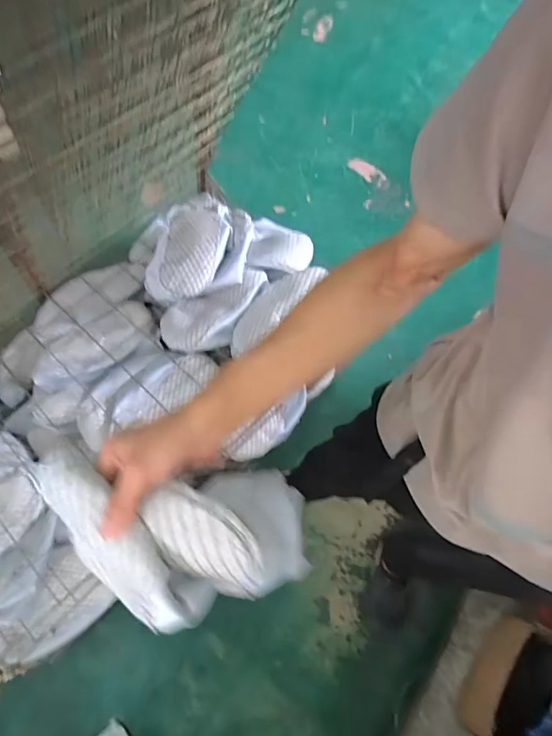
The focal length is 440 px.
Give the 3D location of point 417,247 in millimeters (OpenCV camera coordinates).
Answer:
(114, -98, 375)

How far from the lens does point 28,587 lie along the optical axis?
83.3 cm

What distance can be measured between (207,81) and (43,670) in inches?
57.63

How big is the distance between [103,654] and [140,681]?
12.5 cm

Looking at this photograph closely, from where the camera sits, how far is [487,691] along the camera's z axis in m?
1.03

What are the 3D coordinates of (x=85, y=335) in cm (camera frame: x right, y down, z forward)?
(-49.6, -8.1, 109.0)

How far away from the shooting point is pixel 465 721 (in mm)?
1031

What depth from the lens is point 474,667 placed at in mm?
1107

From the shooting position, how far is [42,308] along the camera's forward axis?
44.19 inches

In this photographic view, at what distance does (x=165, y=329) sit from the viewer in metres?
1.07

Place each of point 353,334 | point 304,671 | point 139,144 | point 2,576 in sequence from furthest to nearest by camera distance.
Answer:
point 304,671, point 139,144, point 2,576, point 353,334

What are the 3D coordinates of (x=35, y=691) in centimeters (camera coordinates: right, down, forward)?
(-62.0, 83.3, 103.8)

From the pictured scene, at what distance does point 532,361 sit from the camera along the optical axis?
0.979ft

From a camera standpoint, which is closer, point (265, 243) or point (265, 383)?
point (265, 383)

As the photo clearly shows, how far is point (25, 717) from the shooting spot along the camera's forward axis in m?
1.01

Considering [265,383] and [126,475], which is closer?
[126,475]

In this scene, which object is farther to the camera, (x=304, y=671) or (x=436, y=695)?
(x=304, y=671)

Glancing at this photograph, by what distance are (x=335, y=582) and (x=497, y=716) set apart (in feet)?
1.52

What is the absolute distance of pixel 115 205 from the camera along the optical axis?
105.7 centimetres

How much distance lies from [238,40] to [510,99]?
751 mm

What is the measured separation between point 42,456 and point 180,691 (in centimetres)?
75.3

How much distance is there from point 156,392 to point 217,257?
1.214 feet

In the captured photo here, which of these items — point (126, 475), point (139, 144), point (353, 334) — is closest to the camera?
point (126, 475)
